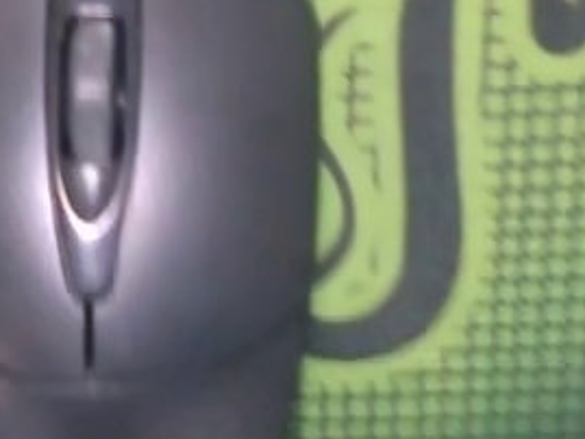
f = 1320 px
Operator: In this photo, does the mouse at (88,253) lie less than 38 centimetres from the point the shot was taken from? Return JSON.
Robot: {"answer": true}
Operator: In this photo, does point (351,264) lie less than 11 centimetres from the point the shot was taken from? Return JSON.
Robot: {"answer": false}
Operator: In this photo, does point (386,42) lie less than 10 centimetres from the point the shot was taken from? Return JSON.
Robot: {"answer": false}
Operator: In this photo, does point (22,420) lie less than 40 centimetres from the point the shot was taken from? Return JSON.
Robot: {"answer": true}
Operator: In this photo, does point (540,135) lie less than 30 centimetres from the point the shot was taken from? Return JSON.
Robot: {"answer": true}
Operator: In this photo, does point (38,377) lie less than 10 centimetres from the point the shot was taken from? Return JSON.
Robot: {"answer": false}
